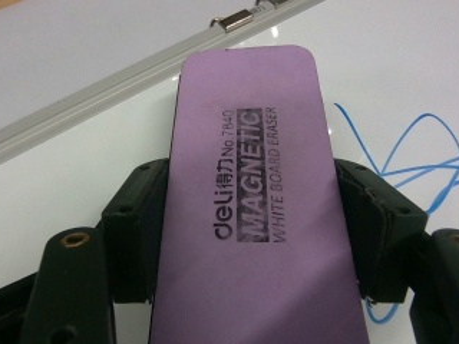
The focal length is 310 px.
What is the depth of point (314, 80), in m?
0.101
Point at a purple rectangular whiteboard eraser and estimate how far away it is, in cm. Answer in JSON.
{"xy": [258, 280], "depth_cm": 7.4}
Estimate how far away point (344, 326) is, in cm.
7.0
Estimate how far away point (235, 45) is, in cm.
16.5
